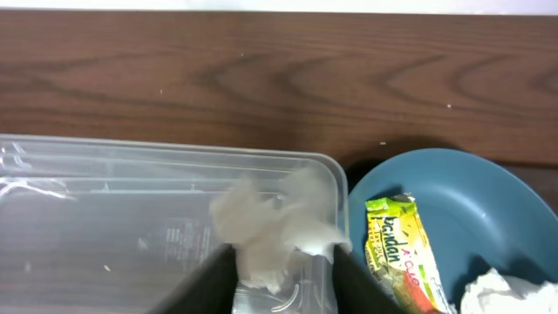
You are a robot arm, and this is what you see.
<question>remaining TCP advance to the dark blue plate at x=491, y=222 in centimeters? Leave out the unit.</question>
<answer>14.1</answer>
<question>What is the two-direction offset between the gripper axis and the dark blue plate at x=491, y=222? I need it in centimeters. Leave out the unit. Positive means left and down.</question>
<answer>[-19.9, 10.0]</answer>
